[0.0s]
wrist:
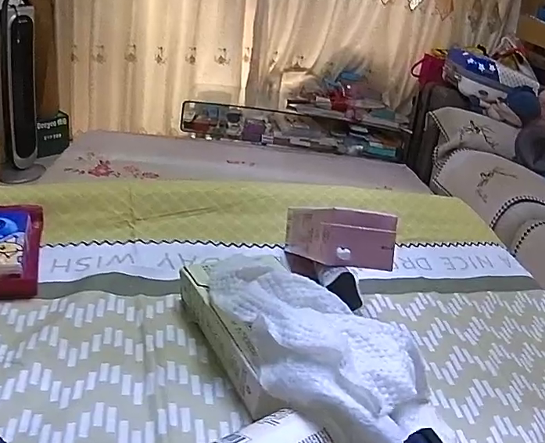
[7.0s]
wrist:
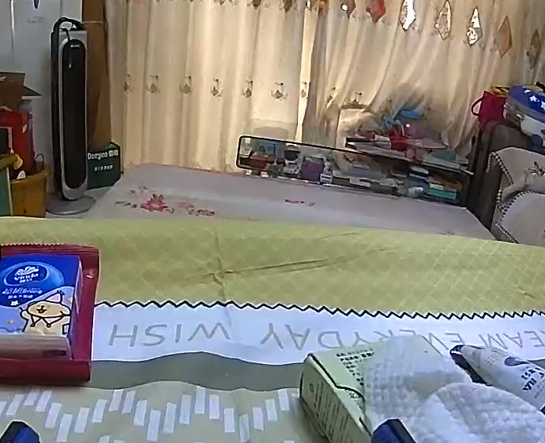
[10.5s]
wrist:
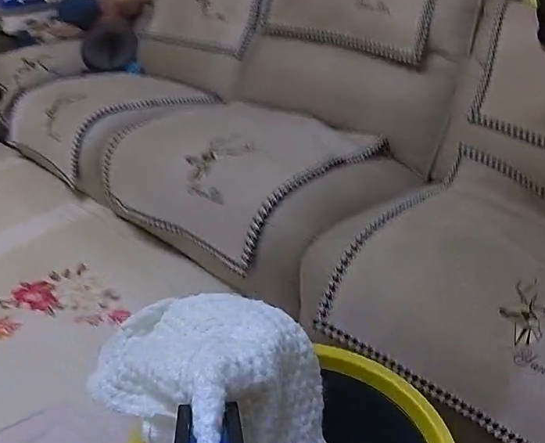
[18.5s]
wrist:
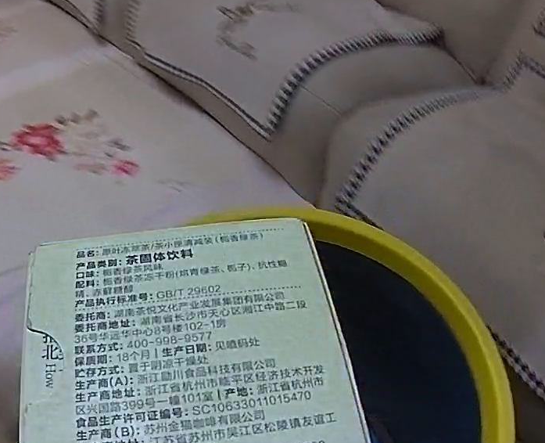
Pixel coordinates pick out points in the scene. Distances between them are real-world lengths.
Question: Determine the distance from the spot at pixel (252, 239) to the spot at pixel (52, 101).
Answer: 117.9 centimetres

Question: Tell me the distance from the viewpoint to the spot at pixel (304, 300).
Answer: 10.6 centimetres

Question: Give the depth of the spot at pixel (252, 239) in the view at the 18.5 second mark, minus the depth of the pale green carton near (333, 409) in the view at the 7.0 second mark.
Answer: -7.5 centimetres

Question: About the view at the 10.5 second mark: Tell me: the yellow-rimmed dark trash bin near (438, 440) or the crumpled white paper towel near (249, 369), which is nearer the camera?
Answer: the crumpled white paper towel

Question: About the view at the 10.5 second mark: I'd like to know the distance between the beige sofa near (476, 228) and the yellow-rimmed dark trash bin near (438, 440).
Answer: 70.5 centimetres

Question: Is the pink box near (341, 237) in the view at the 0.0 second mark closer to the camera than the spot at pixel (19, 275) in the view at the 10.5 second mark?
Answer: yep

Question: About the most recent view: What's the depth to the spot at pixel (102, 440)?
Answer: 8.1 centimetres

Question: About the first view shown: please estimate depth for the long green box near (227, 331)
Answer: 26.4 centimetres

